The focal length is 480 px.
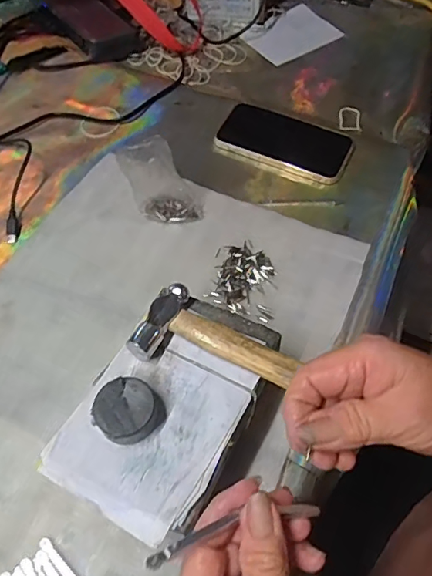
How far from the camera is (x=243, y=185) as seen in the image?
51.6 centimetres

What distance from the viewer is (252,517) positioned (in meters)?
0.230

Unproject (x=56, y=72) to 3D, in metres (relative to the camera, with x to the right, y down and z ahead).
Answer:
(-0.195, -0.267, 0.609)

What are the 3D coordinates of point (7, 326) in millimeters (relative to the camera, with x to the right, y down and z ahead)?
(-177, 33, 425)

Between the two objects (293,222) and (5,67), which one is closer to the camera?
(293,222)

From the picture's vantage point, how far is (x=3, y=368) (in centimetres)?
40.4

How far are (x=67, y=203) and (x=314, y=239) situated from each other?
9.91 inches

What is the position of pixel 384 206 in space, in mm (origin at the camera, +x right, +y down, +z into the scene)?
(178, -86, 496)

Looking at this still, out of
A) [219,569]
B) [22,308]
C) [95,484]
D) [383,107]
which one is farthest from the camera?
[383,107]

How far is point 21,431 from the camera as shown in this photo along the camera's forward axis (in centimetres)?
37.4

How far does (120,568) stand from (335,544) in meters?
0.200

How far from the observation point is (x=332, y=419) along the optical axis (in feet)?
0.772

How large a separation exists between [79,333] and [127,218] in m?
0.129

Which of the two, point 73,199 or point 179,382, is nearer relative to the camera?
point 179,382

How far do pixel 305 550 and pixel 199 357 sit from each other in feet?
0.471

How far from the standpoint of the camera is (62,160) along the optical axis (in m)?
0.537

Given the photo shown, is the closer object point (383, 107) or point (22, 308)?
point (22, 308)

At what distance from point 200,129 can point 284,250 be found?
0.623 ft

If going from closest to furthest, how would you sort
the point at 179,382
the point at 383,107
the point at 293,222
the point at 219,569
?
the point at 219,569 → the point at 179,382 → the point at 293,222 → the point at 383,107

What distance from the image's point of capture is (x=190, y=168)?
513 millimetres

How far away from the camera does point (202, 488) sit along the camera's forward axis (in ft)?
0.977

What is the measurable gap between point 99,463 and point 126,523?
41mm

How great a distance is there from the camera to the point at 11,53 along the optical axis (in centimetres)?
59.0
